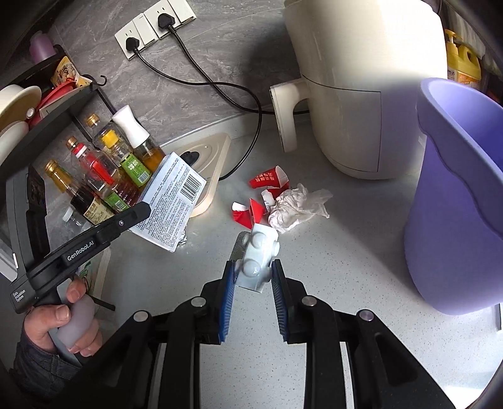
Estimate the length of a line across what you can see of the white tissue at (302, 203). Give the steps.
True size ≈ 8.3 cm
Edges: (269, 215), (332, 194)
Size in pixels = √((332 − 269)² + (215 − 194)²) = 66 px
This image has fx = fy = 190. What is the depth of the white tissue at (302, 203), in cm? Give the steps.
Distance from the camera = focal length × true size / size in pixels = 190 × 8.3 / 66 = 23.9 cm
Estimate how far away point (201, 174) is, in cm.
33.2
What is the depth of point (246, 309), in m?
0.197
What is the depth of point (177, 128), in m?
0.422
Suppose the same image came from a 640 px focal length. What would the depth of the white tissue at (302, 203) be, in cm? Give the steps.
Distance from the camera = focal length × true size / size in pixels = 640 × 8.3 / 66 = 80.5 cm
